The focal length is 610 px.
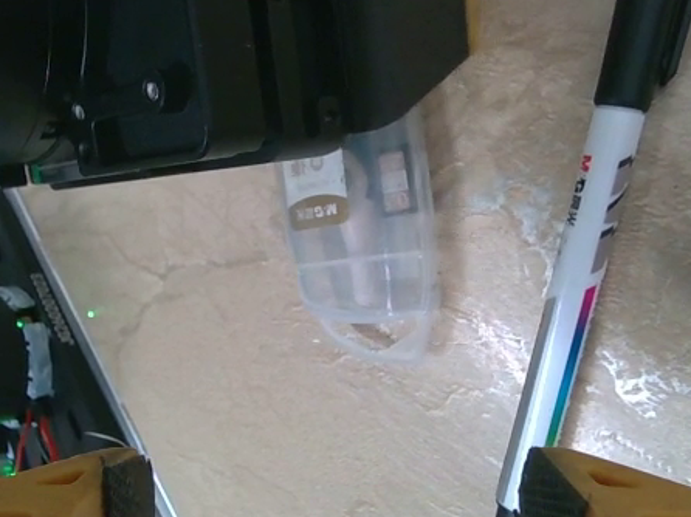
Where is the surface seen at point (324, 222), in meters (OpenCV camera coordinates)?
(-0.006, -0.010, 0.168)

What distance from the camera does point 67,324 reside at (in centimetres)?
28.9

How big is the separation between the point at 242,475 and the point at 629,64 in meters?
0.178

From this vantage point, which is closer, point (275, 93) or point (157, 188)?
point (275, 93)

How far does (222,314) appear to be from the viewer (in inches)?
8.67

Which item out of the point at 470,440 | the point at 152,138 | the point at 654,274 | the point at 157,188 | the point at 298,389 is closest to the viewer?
the point at 152,138

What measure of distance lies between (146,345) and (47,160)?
0.163 meters

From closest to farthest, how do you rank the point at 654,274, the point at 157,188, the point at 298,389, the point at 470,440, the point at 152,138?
the point at 152,138 → the point at 654,274 → the point at 470,440 → the point at 298,389 → the point at 157,188

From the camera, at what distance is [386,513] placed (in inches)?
7.04

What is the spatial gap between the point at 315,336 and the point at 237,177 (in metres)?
0.062

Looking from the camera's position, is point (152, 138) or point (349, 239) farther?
point (349, 239)

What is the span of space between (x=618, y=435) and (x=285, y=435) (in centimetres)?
10.7

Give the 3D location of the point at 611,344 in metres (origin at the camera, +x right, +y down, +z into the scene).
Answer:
(0.059, 0.019, 0.137)

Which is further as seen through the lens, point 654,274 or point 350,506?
point 350,506

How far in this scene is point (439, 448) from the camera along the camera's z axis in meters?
0.167

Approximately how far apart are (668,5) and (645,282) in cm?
5.6

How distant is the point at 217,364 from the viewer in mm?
224

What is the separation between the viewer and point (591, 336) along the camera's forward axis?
140mm

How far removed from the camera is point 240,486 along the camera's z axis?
0.719 feet

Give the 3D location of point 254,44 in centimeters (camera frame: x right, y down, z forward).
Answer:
(-1.3, -3.0, 8.5)

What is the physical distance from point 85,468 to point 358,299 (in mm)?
105

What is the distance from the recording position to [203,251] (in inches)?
8.84

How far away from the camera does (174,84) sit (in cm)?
7.8
